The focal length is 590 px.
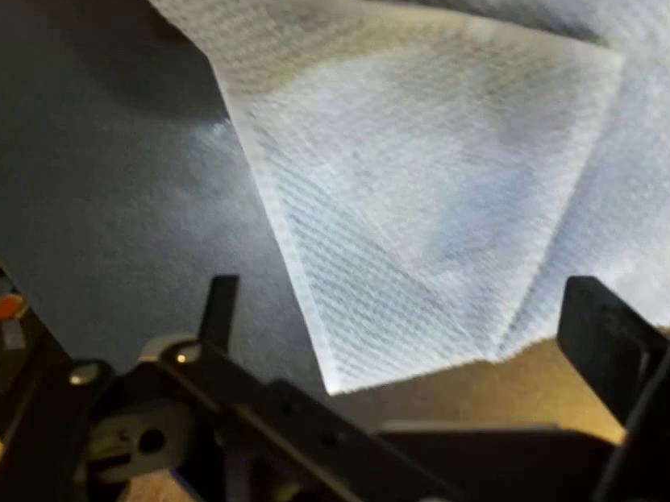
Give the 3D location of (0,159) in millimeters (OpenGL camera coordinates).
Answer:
(-144, 39, -245)

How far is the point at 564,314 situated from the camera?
0.540ft

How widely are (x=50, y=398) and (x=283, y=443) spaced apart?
0.043m

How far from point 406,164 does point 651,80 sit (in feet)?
0.351

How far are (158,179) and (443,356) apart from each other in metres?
0.162

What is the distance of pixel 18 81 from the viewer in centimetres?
23.3

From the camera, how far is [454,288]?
28.4 centimetres

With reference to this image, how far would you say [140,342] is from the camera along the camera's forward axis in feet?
0.949

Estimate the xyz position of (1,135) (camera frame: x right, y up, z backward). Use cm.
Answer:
(-14.1, 4.9, -24.1)

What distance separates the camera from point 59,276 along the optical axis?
0.888 feet

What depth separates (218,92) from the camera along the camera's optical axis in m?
0.242

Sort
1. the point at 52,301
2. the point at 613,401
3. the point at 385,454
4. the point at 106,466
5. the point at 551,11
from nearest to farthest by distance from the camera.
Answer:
the point at 385,454
the point at 106,466
the point at 613,401
the point at 551,11
the point at 52,301

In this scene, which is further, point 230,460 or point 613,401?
point 613,401

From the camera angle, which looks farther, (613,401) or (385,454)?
(613,401)

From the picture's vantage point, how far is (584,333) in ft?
0.504

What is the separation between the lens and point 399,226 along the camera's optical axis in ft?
0.876

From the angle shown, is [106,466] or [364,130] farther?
[364,130]

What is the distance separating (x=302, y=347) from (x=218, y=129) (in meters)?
0.117

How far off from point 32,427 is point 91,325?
0.204 m

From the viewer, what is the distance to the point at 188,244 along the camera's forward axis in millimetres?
269

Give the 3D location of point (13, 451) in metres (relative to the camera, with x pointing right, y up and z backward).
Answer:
(-0.048, -0.030, -0.086)

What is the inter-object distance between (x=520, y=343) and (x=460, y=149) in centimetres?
10.7

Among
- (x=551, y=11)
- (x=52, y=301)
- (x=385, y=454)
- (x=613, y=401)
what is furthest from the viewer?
(x=52, y=301)
